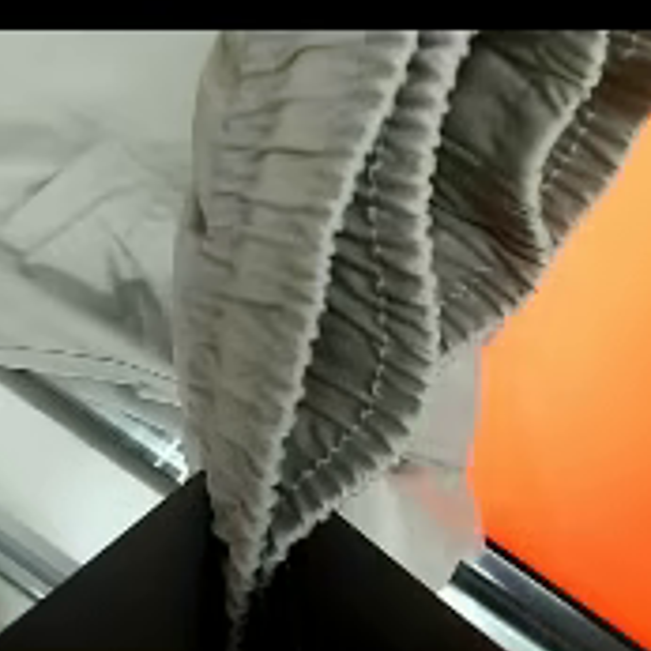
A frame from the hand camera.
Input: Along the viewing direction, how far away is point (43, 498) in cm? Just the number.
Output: 41.2
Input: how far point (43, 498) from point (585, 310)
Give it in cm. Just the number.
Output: 26.5
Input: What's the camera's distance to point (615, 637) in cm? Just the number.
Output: 38.6
